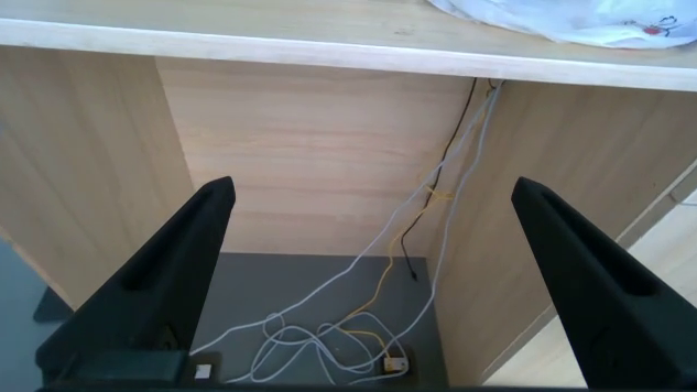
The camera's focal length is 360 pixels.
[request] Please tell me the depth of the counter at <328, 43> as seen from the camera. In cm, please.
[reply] Approximately 26.4 cm.
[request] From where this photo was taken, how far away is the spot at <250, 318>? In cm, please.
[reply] Approximately 104.2 cm.
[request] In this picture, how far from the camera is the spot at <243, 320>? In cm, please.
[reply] Approximately 103.6 cm.
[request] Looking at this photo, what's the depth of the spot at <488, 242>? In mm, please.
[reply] Approximately 789 mm.
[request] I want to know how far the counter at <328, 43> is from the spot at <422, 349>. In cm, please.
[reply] Approximately 98.0 cm.
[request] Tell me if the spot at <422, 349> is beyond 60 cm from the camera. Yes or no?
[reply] Yes.
